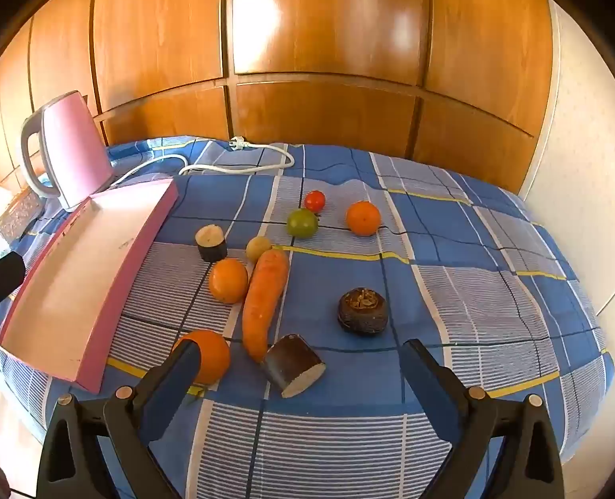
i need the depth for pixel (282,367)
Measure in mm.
approx. 129 millimeters
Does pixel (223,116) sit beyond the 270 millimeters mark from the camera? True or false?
true
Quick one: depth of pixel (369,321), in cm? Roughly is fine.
approx. 17 centimeters
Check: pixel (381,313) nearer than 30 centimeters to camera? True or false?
true
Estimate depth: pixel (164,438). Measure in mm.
approx. 105 millimeters
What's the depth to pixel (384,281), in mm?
approx. 225 millimeters
